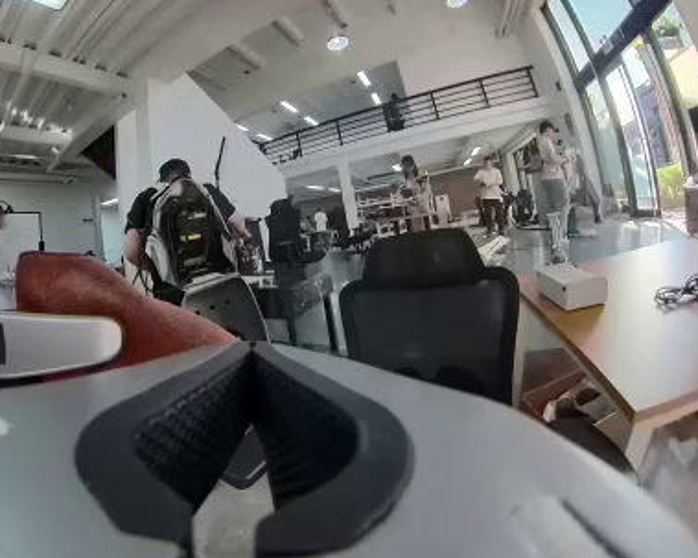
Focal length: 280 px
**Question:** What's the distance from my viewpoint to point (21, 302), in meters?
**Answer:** Roughly 0.094 m from the viewpoint.

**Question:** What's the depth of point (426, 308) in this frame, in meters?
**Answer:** Depth: 0.881 m.

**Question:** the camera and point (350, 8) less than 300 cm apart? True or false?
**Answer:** False

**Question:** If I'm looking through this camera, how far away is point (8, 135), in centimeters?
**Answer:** I'd say 145.6 cm.

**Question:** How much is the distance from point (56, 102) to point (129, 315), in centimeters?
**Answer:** Roughly 394.5 cm.

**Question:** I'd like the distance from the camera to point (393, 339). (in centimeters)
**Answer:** 88.0 cm from the camera.

